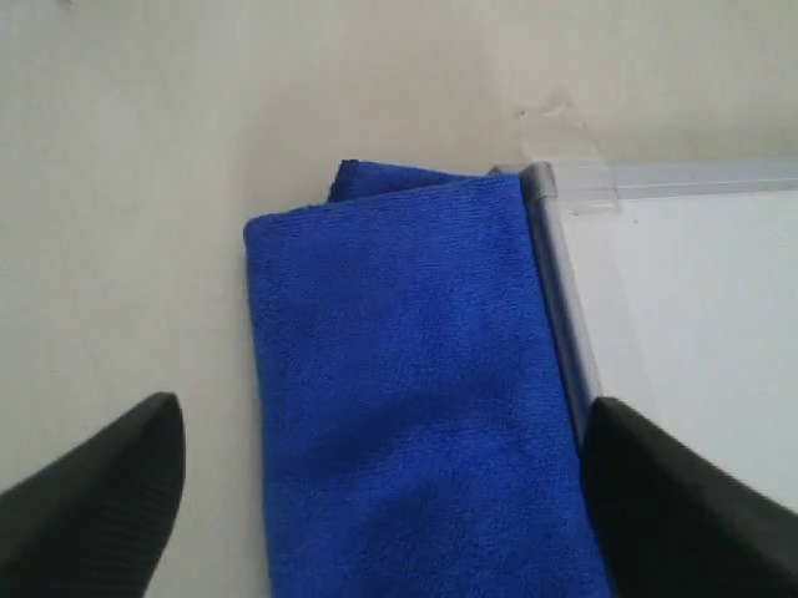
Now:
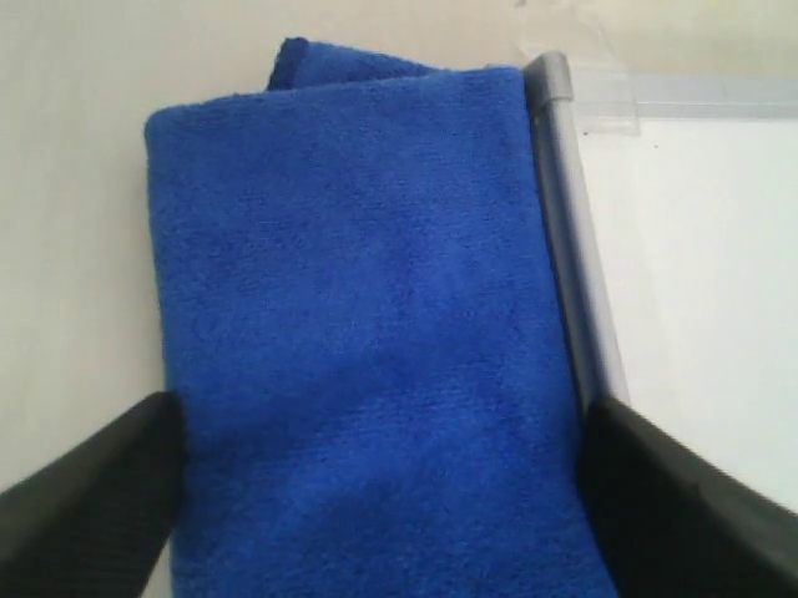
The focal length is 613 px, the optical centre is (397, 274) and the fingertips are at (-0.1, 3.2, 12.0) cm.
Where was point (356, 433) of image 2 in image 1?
[403, 452]
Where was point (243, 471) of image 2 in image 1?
[322, 481]
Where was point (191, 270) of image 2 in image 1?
[280, 333]
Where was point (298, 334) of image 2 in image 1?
[358, 379]
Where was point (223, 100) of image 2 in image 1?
[301, 211]
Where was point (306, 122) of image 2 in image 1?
[360, 224]
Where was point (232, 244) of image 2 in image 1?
[310, 314]
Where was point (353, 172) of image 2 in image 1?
[395, 258]
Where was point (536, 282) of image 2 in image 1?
[536, 335]
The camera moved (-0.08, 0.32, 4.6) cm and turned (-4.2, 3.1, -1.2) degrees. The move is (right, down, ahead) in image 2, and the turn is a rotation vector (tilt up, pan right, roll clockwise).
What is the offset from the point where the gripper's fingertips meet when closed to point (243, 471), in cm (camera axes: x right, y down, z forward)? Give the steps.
Match in image 1: (322, 481)
Lens distortion: small
Without the rotation = (322, 481) rotated by (4.2, -3.1, 1.2) degrees = (286, 432)
Disparity in x = 286 − 243 = 43 px
Pixels from centre = 286 − 397 = -111 px
Depth = (focal length × move right − pixels from centre × move ahead) / disparity = (613 × (-0.08) − (-111) × 4.6) / 43 = (-49.04 − (-510.6)) / 43 = 461.56 / 43 = 10.7 cm
Right of the camera = (x − centre x) × depth / focal length = (243 − 397) × 10.7 / 613 = -2.7 cm
Down from the camera = (y − centre y) × depth / focal length = (471 − 274) × 10.7 / 613 = 3.4 cm
Offset = (right, down, depth) − fingertips = (-2.7, 3.4, 10.7) − (-0.1, 3.2, 12.0) = (-2.6, 0.2, -1.3) cm
Is that point where the fingertips would close? maybe
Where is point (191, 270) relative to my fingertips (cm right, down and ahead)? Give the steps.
Match in image 1: (280, 333)
Lens distortion: small
Without the rotation = (280, 333) rotated by (4.2, -3.1, 1.2) degrees = (245, 285)
Disparity in x = 245 − 191 = 54 px
Pixels from centre = 245 − 397 = -152 px
Depth = (focal length × move right − pixels from centre × move ahead) / disparity = (613 × (-0.08) − (-152) × 4.6) / 54 = (-49.04 − (-699.2)) / 54 = 650.16 / 54 = 12.0 cm
Right of the camera = (x − centre x) × depth / focal length = (191 − 397) × 12.0 / 613 = -4.0 cm
Down from the camera = (y − centre y) × depth / focal length = (270 − 274) × 12.0 / 613 = -0.1 cm
Offset = (right, down, depth) − fingertips = (-4.0, -0.1, 12.0) − (-0.1, 3.2, 12.0) = (-3.9, -3.3, 0.0) cm
Is that point where the fingertips would close? no
